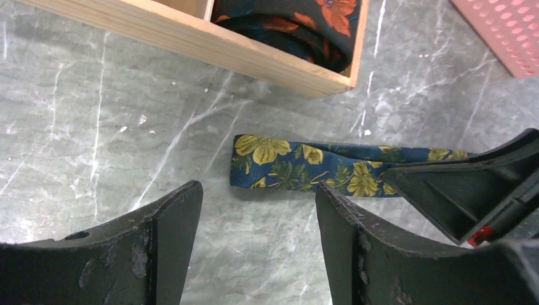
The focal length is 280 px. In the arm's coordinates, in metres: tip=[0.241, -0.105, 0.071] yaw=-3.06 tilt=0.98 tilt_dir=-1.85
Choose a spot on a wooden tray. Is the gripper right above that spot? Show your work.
Wooden tray: at (167, 23)
Spot straight below the gripper: (220, 177)
Error right in the picture ≈ -0.045 m
Error up in the picture ≈ 0.089 m
Picture right, in the arm's axes = (cos(yaw), sin(yaw)) = (cos(-3.06), sin(-3.06)) = (-0.997, -0.082)
Picture up, in the arm's axes = (-sin(yaw), cos(yaw)) = (0.082, -0.997)
Move = error right × picture right + error up × picture up = -0.045 × (-0.997, -0.082) + 0.089 × (0.082, -0.997) = (0.052, -0.085) m
New position = tip + move = (0.241, -0.105) + (0.052, -0.085) = (0.293, -0.190) m
Length of the move = √(0.052² + (-0.085)²) = 0.100 m
Lined up (within 0.02 m)? 0.100 ≥ 0.02, so no
